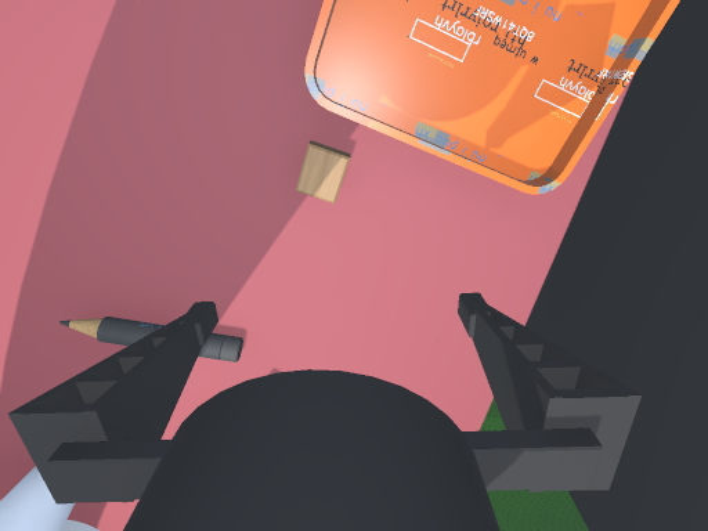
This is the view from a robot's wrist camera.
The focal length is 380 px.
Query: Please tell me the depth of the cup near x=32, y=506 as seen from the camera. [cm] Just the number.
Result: 31.0
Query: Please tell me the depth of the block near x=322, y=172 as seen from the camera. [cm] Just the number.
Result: 22.1
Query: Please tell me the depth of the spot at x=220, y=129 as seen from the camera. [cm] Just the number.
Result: 22.5
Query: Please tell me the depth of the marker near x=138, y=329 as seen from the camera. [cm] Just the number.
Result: 27.0
